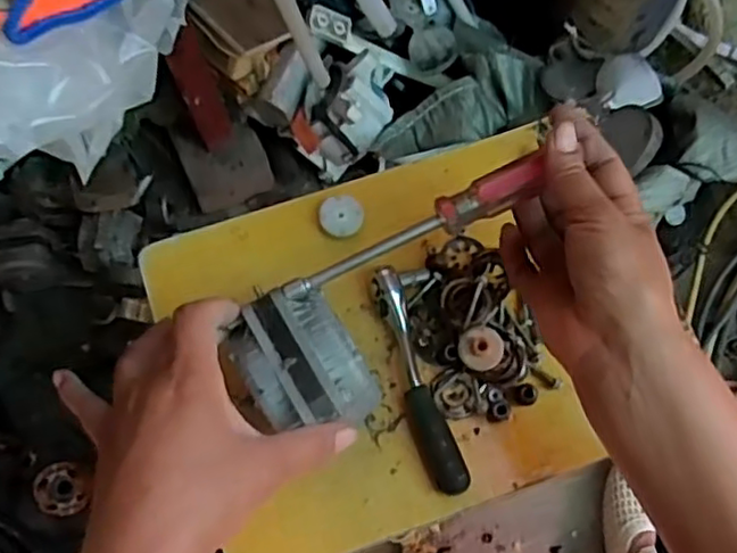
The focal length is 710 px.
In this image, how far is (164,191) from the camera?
996mm

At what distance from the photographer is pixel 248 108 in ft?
3.050

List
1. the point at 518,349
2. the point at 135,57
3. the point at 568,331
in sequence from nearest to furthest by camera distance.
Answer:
the point at 135,57 < the point at 568,331 < the point at 518,349

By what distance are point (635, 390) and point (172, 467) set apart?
0.211 metres

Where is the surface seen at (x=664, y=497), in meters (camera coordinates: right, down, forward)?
(0.141, 0.106, 0.324)

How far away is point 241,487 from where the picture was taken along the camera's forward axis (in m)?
0.317

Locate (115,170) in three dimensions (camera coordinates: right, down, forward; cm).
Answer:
(-29.2, -11.7, 85.5)

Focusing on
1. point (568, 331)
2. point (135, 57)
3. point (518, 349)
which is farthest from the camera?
point (518, 349)

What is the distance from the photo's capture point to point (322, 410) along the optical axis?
371 mm

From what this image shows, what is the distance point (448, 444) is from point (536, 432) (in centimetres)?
6.0

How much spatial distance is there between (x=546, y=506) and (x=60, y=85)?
0.740 metres

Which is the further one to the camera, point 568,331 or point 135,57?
point 568,331

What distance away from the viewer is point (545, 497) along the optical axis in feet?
2.753

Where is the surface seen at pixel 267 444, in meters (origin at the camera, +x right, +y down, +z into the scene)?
(-0.048, 0.082, 0.337)

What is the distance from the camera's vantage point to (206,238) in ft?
1.600

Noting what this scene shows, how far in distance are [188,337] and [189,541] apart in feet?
0.331

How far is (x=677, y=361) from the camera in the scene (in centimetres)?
31.8

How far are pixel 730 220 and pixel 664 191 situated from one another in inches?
6.37

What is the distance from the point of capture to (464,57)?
97.4 cm

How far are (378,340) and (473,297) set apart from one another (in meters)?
0.068

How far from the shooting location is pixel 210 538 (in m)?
0.301

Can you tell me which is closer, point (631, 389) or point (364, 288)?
point (631, 389)
